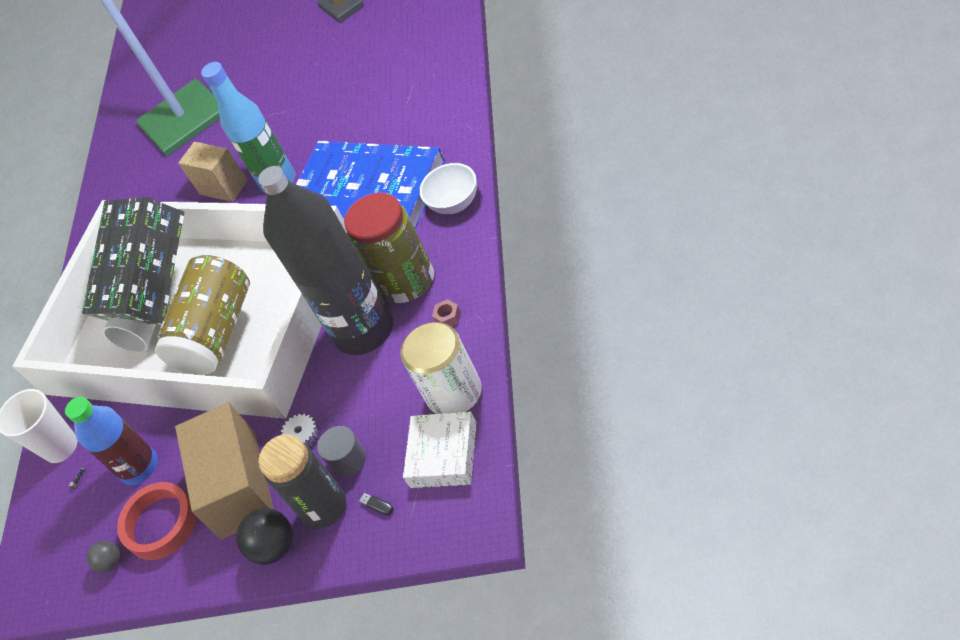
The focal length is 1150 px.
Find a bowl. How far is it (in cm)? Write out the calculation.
Position in the image: (449, 188)
Edges: (420, 188), (476, 188)
Span in pixels = 476 − 420 = 56 px
Real span ≈ 8.0 cm
Depth = focal length × real span ÷ span in pixels = 1150 × 8.0 ÷ 56 = 164.3 cm
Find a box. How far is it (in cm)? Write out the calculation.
Position in the image: (133, 260)
Edges: (122, 318), (145, 197)
Span in pixels = √((145 − 122)² + (318 − 197)²) = 123 px
Real span ≈ 17.1 cm
Depth = focal length × real span ÷ span in pixels = 1150 × 17.1 ÷ 123 = 159.9 cm
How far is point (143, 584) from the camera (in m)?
1.417
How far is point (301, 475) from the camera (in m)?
1.303
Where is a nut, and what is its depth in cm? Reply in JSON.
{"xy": [444, 309], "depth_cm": 153.4}
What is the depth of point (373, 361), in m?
1.523
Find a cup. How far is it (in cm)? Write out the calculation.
Position in the image: (45, 433)
Edges: (8, 399), (66, 457)
Span in pixels = √((66 − 8)² + (457 − 399)²) = 82 px
Real span ≈ 10.8 cm
Depth = focal length × real span ÷ span in pixels = 1150 × 10.8 ÷ 82 = 151.5 cm
